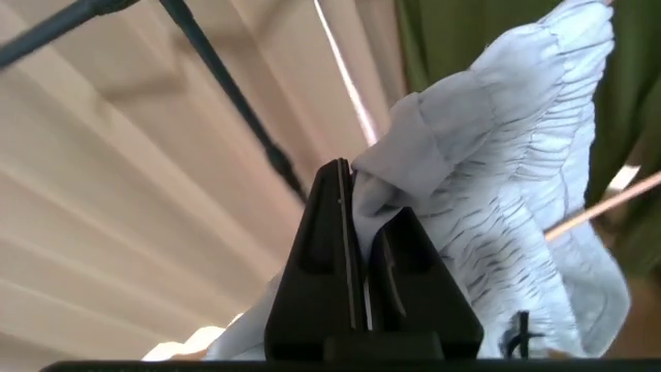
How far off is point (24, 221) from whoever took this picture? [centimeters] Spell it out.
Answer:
Seventy-six centimetres.
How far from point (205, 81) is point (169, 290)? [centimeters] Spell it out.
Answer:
Seventy centimetres.
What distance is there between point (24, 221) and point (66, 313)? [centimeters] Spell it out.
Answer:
Forty-three centimetres.
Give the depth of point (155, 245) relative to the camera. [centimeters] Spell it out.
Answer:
Eighty-eight centimetres.
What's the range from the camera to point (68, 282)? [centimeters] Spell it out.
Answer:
Ninety-three centimetres.
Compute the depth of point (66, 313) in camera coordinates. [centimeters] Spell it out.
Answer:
One hundred three centimetres.
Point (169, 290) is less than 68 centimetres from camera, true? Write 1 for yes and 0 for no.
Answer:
0
